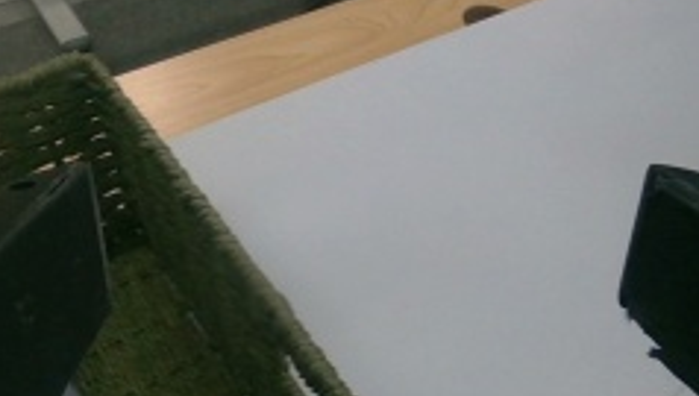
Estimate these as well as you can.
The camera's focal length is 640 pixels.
The range from the camera to the spot at pixel (521, 206) is 40.9 cm.
The range from the camera to the spot at pixel (19, 48) is 147.5 cm.
The range from the camera to the spot at pixel (603, 156) is 44.9 cm.
The range from the camera to the spot at pixel (124, 86) is 47.4 cm.
The range from the camera to the spot at pixel (133, 268) is 33.7 cm.
The range from the camera to the spot at pixel (395, 4) is 58.4 cm.
The spot at pixel (474, 268) appears at a camera distance of 37.2 cm.
